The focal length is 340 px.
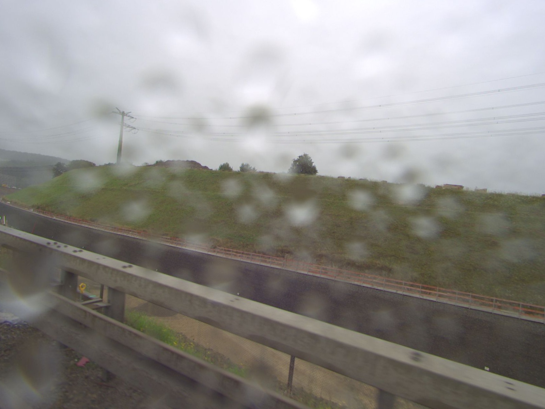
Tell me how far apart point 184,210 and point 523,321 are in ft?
200

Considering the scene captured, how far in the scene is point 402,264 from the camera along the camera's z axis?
4179 cm

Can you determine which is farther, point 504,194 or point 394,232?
point 504,194

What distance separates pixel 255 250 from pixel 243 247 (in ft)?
8.02

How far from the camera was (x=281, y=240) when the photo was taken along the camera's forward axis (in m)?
52.8

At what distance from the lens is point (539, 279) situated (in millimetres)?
35534

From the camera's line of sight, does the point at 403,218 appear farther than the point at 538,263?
Yes

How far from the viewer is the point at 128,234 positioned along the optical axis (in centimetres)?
6729

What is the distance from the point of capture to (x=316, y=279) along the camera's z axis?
42.3m

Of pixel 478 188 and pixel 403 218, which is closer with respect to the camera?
pixel 403 218

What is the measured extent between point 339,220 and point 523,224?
23.6 meters

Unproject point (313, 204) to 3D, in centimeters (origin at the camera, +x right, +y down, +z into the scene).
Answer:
(726, -3, 6044)

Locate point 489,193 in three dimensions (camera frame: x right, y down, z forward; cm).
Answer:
(3424, -171, 5394)

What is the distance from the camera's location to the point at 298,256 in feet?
159

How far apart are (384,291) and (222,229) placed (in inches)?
1264

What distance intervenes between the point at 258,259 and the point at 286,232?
6.55 meters

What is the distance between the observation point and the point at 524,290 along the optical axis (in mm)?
34792

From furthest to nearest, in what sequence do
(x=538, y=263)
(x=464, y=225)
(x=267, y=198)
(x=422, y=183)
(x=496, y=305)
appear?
(x=267, y=198) → (x=422, y=183) → (x=464, y=225) → (x=538, y=263) → (x=496, y=305)

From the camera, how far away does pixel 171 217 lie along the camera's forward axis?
71796mm

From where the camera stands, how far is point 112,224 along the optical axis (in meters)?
77.7

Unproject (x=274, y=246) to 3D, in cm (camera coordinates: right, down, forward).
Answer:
(26, 614, 5118)

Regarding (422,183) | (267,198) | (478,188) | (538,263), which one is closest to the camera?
(538,263)

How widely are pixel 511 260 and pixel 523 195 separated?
723 inches
